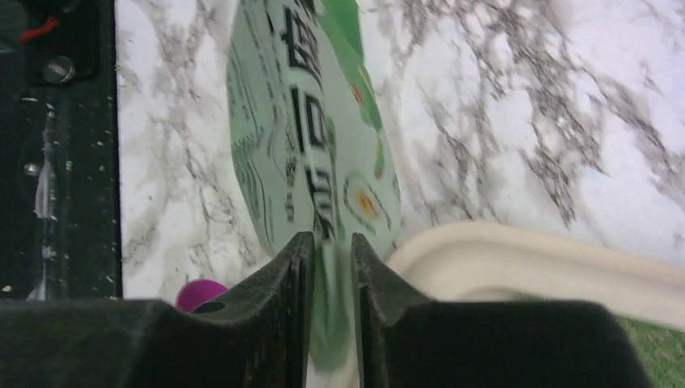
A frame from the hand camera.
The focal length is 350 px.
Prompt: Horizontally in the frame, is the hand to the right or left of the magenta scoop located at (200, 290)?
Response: right

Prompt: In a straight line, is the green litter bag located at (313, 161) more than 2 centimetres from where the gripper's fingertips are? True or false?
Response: true

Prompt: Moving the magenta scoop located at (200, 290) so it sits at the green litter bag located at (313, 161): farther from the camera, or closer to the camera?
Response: closer

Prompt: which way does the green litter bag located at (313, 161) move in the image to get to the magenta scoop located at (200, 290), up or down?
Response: down

